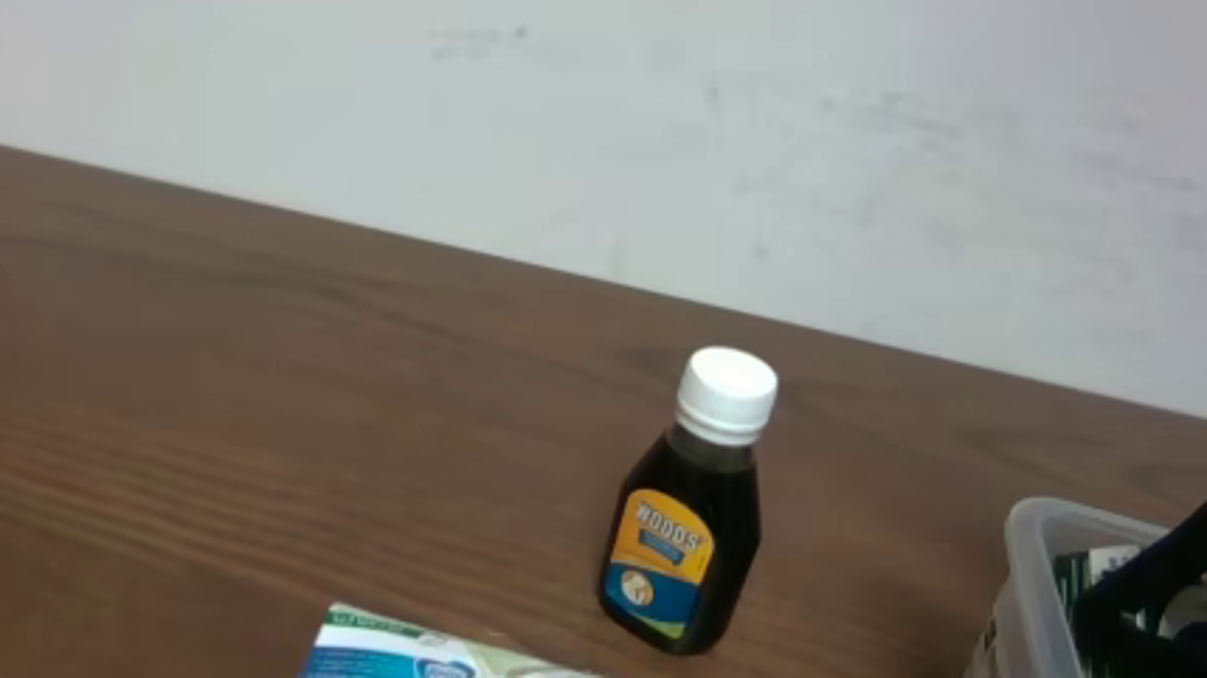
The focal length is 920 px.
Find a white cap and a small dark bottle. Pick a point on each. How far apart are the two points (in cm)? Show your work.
White cap: at (721, 400), depth ≈ 29.0 cm
Small dark bottle: at (685, 538), depth ≈ 31.4 cm
Offset across the image ≈ 4.8 cm
Depth offset = 31.4 - 29.0 = 2.4 cm
Total distance = sqrt(offset across the image^2 + depth offset^2) = sqrt(4.8^2 + 2.4^2) = 5.4 cm
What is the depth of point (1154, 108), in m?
0.505
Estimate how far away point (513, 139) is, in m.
0.588
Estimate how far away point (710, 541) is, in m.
0.311
